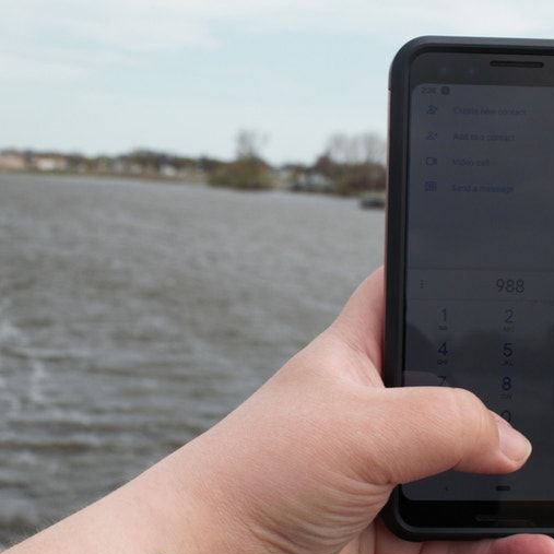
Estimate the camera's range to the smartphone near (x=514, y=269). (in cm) Approx. 46.5 cm.
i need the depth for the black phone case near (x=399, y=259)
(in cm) Approx. 46.3 cm.
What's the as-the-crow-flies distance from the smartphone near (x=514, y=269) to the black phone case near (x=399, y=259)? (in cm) Approx. 3.6 cm.
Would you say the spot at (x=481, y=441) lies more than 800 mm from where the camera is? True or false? False.
